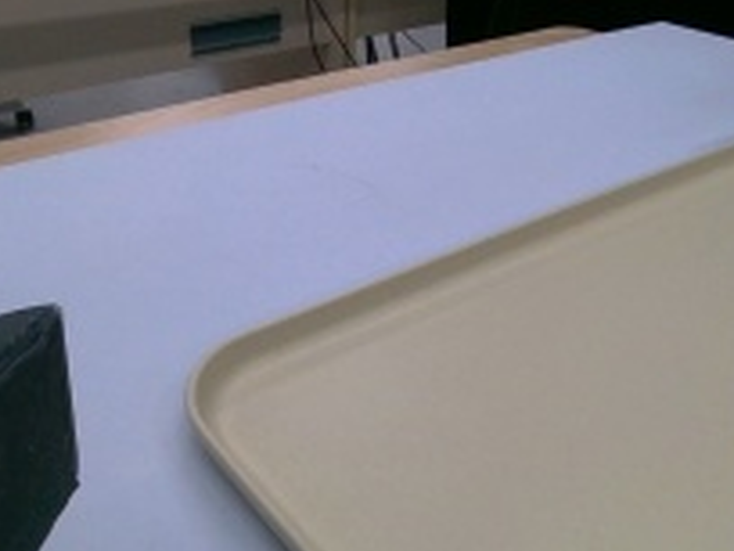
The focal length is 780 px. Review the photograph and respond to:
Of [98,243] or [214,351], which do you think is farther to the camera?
[98,243]

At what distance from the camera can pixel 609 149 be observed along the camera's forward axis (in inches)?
17.70

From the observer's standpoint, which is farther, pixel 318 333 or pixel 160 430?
pixel 318 333

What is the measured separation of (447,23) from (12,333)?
5.464ft

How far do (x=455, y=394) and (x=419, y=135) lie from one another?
9.43 inches

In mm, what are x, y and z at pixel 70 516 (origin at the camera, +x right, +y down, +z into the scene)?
(-81, 66, 209)

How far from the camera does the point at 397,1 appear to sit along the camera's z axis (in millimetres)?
1715

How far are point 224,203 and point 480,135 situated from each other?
0.167 m

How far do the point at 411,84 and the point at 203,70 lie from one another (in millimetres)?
1104

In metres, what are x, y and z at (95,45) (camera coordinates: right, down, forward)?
(-0.499, -0.422, 1.417)

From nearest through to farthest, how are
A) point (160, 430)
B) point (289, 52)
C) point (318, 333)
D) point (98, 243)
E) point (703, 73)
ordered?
point (160, 430) < point (318, 333) < point (98, 243) < point (703, 73) < point (289, 52)

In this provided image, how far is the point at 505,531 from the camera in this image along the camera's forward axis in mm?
208

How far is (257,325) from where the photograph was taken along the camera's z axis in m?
0.268

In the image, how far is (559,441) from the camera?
0.783 ft

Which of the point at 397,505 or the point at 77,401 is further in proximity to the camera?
the point at 77,401

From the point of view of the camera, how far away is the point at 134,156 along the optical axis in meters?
0.427

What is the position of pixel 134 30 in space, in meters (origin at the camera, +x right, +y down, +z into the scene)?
(-0.434, -0.456, 1.444)

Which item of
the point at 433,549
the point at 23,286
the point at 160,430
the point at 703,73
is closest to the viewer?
the point at 433,549

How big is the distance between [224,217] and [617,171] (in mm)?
209

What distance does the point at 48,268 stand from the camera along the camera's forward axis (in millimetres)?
322

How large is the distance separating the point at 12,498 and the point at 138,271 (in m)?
0.253

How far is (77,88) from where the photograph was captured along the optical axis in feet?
4.713

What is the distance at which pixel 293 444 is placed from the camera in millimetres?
234
